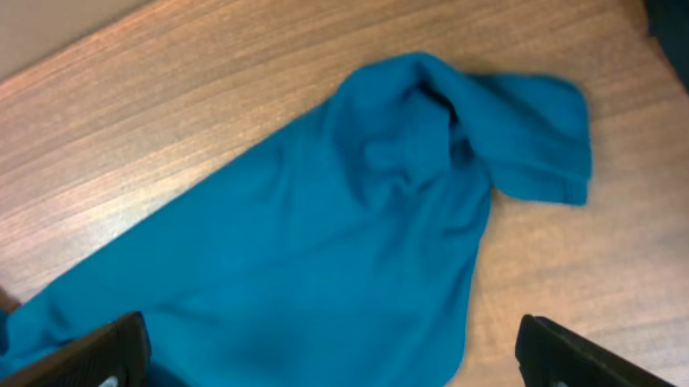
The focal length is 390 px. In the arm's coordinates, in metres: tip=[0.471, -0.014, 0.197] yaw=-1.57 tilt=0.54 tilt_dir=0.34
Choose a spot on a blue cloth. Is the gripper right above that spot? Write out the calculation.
Blue cloth: pixel (293, 275)
Going straight down, the gripper lands at: (393, 260)
Offset right in the image: about -0.078 m
Offset up in the image: about -0.013 m
Image right, in the arm's axes = (cos(yaw), sin(yaw)) = (cos(-1.57), sin(-1.57)) = (0.001, -1.000)
Image up, in the arm's axes = (-sin(yaw), cos(yaw)) = (1.000, 0.001)
Move = offset right * image right + offset up * image up = -0.078 * (0.001, -1.000) + (-0.013) * (1.000, 0.001) = (-0.013, 0.078) m
New position = tip + move = (0.471, -0.014) + (-0.013, 0.078) = (0.458, 0.064) m
Length of the move = sqrt((-0.013)^2 + 0.078^2) = 0.079 m
Lined up (within 0.02 m)? 0.079 >= 0.02, so no
